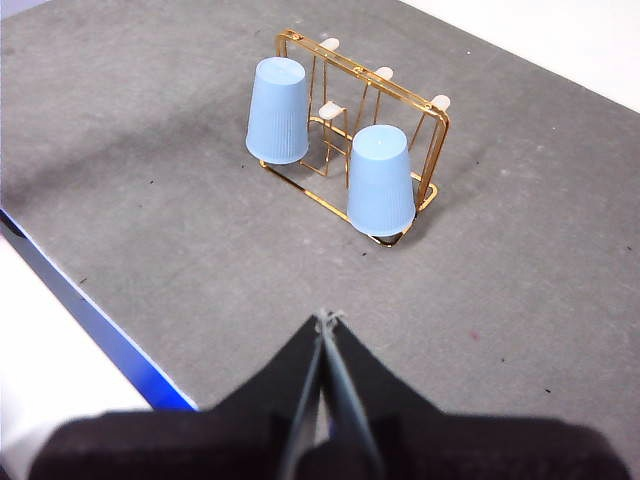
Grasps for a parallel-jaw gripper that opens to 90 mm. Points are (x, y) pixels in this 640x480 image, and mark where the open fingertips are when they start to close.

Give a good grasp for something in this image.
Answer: [[248, 104], [312, 89]]

